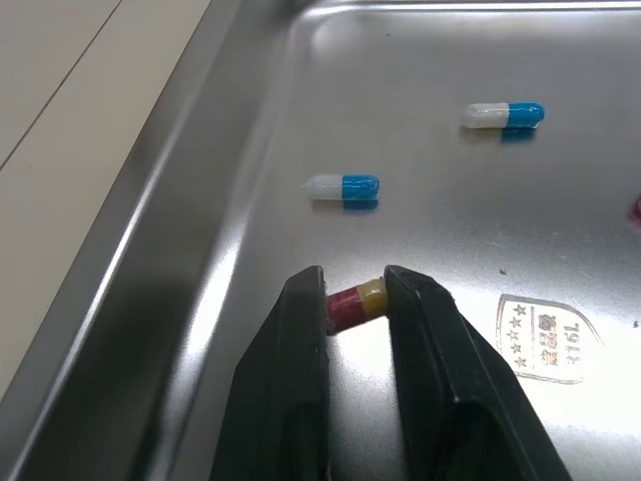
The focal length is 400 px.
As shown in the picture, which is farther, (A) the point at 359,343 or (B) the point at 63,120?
(B) the point at 63,120

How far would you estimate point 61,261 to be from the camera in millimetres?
127

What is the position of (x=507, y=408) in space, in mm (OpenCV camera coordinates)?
(27, 25, 59)

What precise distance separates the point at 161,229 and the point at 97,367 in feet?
0.120

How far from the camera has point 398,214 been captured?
0.115 metres

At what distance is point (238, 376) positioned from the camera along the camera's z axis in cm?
6.5

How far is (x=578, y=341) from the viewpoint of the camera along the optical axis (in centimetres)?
9.2

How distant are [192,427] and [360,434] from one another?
0.040 m

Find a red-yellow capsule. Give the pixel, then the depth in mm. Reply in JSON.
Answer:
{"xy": [357, 303], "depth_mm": 100}

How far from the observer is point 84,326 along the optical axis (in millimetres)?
85

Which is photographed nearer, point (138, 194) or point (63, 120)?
point (138, 194)

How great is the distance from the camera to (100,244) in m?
0.095

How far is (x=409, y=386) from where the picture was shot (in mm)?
78

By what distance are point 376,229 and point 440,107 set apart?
5.2 cm

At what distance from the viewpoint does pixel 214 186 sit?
11.9 cm

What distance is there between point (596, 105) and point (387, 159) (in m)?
0.069

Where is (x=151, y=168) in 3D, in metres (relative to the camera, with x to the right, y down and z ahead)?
(-0.048, -0.020, 0.108)
